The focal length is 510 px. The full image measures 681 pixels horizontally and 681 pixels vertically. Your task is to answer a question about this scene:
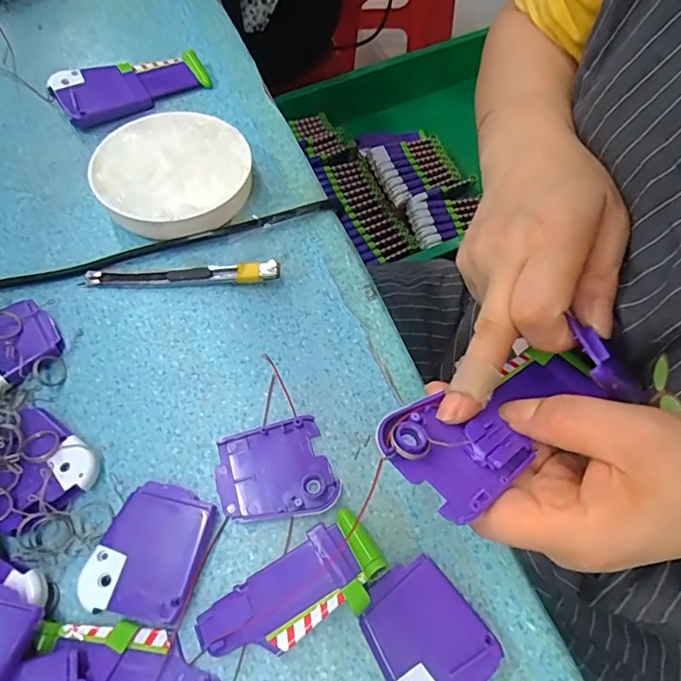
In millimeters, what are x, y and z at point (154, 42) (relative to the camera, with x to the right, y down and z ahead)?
(-167, -268, 454)

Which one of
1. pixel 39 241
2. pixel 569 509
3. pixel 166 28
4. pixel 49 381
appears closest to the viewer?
pixel 569 509

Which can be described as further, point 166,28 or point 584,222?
point 166,28

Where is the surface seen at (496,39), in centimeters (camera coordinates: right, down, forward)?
(11.8, -22.8, 38.4)

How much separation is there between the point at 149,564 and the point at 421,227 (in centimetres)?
55.2

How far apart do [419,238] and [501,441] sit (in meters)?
0.497

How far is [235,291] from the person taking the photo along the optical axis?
0.331m

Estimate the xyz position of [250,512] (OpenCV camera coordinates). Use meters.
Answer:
(-0.048, 0.091, 0.268)

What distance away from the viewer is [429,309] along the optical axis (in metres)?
0.441

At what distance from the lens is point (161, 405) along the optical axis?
0.974ft

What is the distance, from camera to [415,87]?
0.856 m

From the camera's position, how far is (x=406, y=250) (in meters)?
0.686

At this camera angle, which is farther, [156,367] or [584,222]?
[156,367]

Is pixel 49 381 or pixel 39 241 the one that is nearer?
pixel 49 381

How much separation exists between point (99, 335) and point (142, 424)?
6.9 centimetres

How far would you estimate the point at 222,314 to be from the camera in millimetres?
326

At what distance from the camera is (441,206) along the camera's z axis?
0.712 m

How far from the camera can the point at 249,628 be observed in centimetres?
23.4

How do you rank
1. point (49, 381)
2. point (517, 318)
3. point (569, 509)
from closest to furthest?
1. point (569, 509)
2. point (517, 318)
3. point (49, 381)

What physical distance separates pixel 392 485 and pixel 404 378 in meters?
0.066

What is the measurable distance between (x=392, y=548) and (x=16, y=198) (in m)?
0.349

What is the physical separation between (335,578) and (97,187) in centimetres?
28.4

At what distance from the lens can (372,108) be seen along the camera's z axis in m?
0.846
